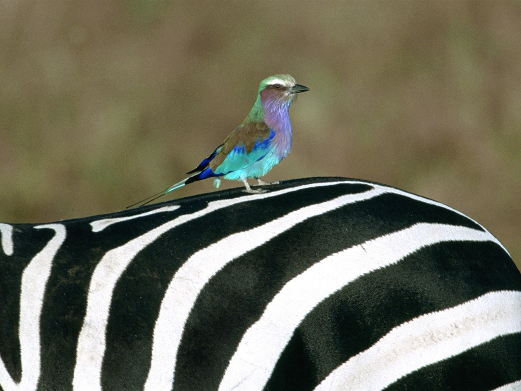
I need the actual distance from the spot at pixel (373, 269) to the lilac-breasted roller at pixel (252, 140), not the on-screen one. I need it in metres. Approx. 0.38 m
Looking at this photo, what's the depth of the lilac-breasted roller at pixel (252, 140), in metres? Approx. 1.47 m
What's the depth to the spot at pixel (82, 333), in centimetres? Approx. 119 cm
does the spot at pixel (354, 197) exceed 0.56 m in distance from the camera Yes
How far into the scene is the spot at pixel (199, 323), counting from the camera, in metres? Approx. 1.17 m
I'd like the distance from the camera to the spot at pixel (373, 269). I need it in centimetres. Approx. 116 cm
